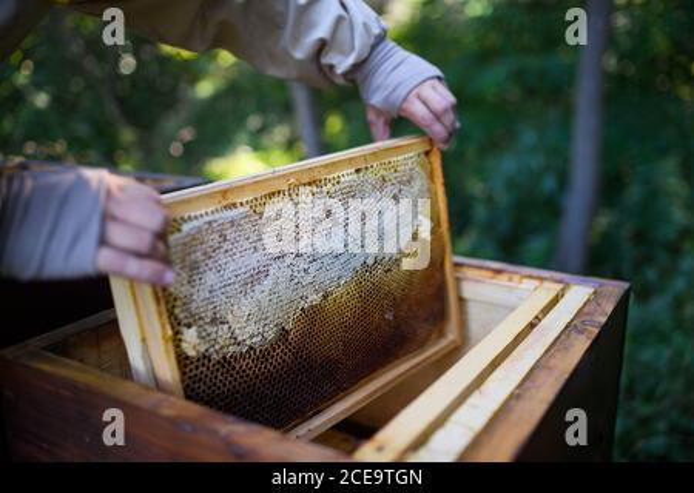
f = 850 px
the hive frame in box seen at (212,196) width (real) (m) = 0.380
